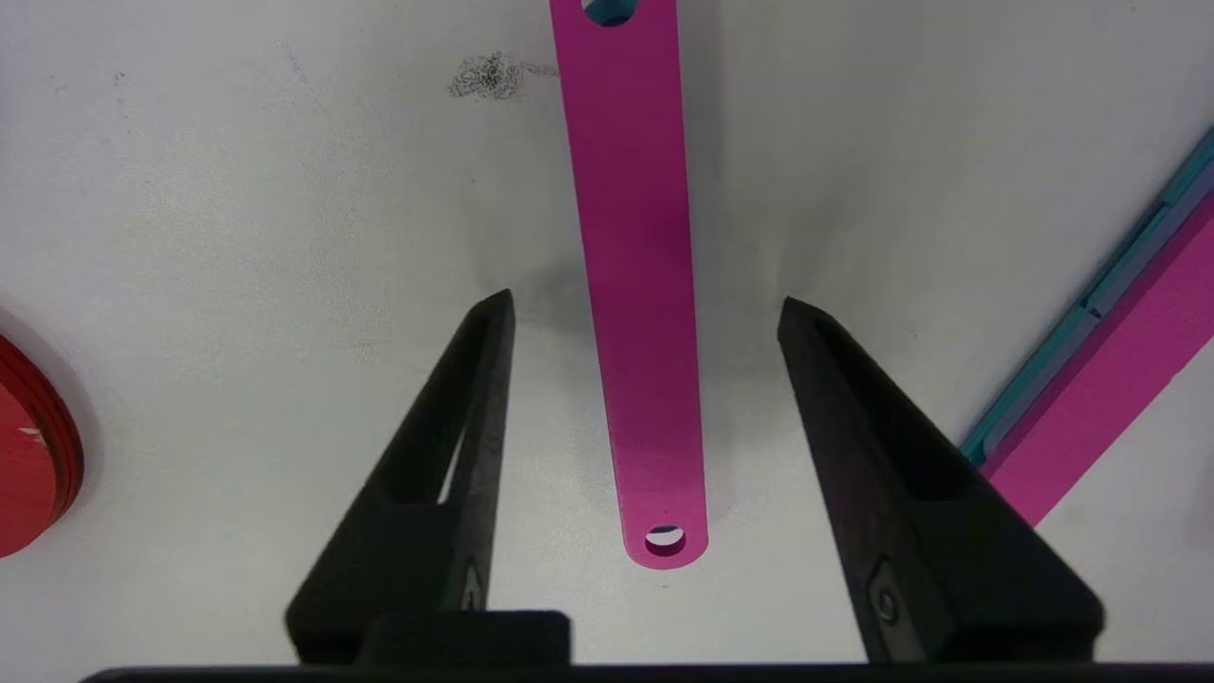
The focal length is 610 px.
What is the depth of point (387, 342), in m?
0.13
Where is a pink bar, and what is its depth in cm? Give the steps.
Pixel: (634, 237)
Edge pixels: (588, 286), (693, 279)
Size in pixels = √((693 - 588)² + (286 - 279)²) = 105 px
Actual size ≈ 2.0 cm
Depth = focal length × actual size / size in pixels = 610 × 2.0 / 105 = 11.6 cm
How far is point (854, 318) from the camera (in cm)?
13.1
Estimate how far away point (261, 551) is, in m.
0.15
